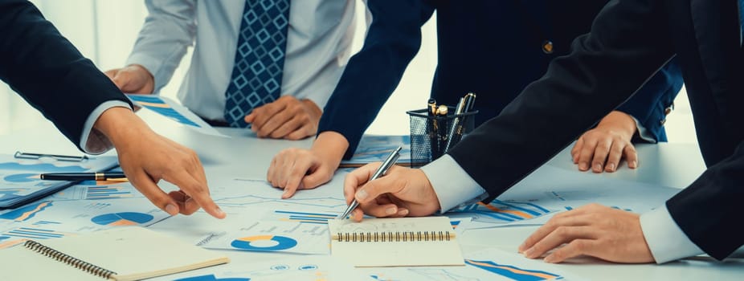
Prompt: Give the depth of the point at 713,36 relative to the camera. Answer in a sentence.
Response: It's roughly 4.1 feet from the lens.

Prompt: Need to know if the point at 2,5 is further from the camera than the spiral binding wire at 394,236.
Response: yep

Prompt: The point at 406,206 to the spiral binding wire at 394,236, how far? Tell me briefly.
Response: 0.4 feet

Prompt: Along the viewing direction, how far away is the tan spiral notebook at 395,242? Tell me briefly.
Response: Looks like 3.9 feet.

